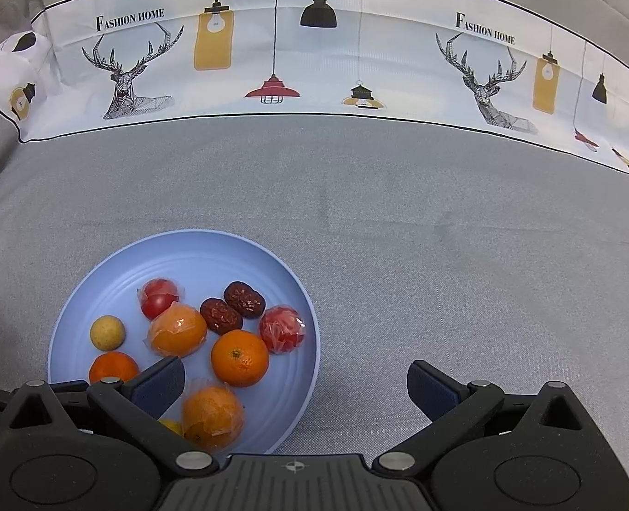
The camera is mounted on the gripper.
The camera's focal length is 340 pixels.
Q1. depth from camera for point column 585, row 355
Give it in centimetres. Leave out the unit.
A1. 23.8

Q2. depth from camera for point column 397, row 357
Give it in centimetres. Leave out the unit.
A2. 23.8

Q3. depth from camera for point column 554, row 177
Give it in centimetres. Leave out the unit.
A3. 41.1

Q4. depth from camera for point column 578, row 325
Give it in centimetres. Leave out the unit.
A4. 25.8

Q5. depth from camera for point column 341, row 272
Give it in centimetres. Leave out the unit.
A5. 28.3

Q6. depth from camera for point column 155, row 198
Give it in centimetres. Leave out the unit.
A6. 33.4

